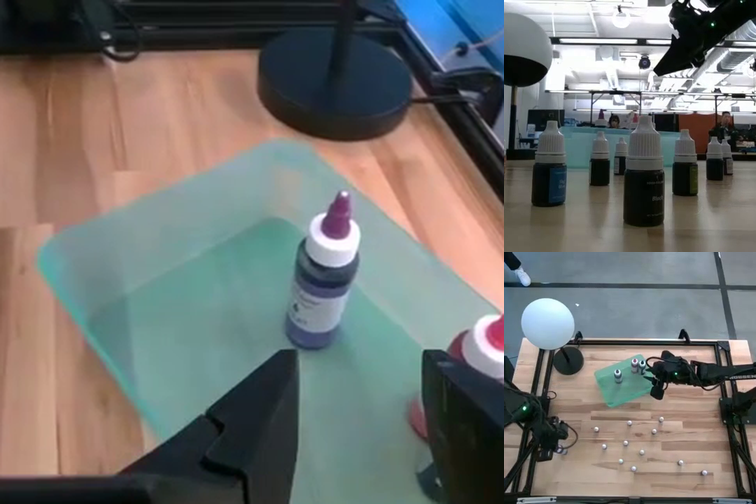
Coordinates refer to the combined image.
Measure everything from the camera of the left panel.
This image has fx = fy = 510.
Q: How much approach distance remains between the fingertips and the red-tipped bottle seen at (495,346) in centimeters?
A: Around 11.0cm.
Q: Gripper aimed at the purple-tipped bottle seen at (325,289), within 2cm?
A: No.
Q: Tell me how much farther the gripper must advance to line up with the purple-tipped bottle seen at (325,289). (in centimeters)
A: Around 16.0cm.
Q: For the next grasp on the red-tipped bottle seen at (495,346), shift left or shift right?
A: Right.
